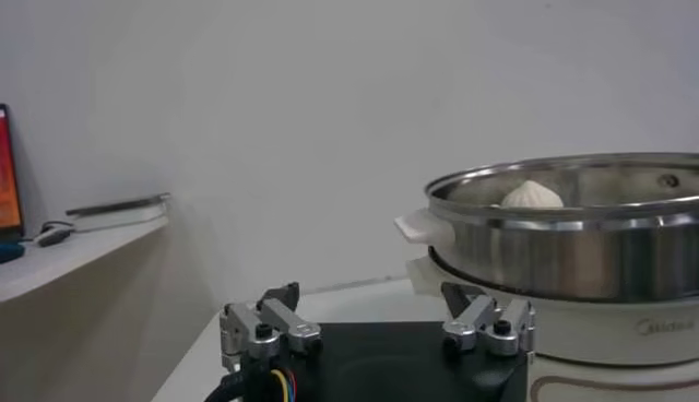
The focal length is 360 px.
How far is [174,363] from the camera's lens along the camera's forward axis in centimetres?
76.9

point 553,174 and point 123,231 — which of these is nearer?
point 553,174

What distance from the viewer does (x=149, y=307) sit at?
29.38 inches

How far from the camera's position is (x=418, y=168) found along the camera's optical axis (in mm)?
690

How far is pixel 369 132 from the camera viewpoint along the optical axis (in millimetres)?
678

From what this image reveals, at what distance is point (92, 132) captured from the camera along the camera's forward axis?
0.683m

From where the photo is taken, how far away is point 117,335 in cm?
75.7

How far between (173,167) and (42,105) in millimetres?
267

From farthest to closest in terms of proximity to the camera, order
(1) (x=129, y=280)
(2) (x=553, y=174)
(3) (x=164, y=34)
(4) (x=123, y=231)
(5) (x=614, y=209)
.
1. (1) (x=129, y=280)
2. (3) (x=164, y=34)
3. (4) (x=123, y=231)
4. (2) (x=553, y=174)
5. (5) (x=614, y=209)

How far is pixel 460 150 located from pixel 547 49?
234 millimetres

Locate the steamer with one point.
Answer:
(569, 251)

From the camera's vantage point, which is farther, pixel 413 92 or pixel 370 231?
pixel 370 231

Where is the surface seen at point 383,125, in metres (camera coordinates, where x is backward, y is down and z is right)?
(-0.675, -0.153, 0.064)

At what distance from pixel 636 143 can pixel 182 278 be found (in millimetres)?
927

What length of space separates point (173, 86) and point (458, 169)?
0.558 m

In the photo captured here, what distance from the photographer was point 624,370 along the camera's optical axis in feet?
0.917

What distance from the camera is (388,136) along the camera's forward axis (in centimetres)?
67.9

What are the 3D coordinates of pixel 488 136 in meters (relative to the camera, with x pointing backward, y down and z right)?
(-0.677, -0.133, 0.262)
